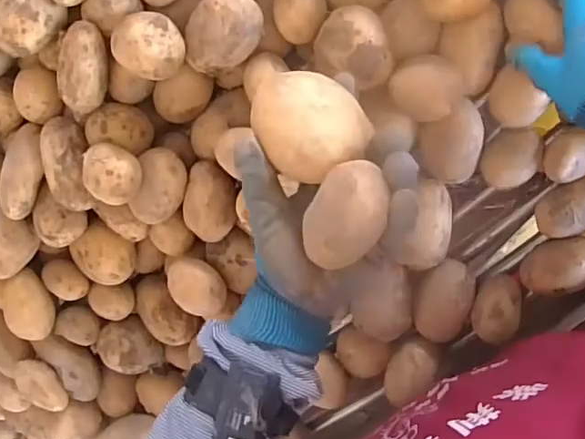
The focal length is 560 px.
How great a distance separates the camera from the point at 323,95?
0.350m

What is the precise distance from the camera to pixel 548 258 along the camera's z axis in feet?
1.440

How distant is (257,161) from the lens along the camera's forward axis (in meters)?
0.359

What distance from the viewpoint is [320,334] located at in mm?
403

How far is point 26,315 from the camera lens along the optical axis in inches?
20.35

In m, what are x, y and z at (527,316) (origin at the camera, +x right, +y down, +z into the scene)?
(0.214, 0.099, 0.491)

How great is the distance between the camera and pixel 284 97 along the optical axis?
35.2 cm

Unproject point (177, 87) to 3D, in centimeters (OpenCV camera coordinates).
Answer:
(-10.1, -10.8, 46.3)

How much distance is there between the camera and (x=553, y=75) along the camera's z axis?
13.63 inches

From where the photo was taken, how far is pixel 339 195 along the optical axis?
325 mm

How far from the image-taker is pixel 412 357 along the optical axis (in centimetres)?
49.8

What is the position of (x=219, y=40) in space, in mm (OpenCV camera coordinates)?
(-60, -134, 414)
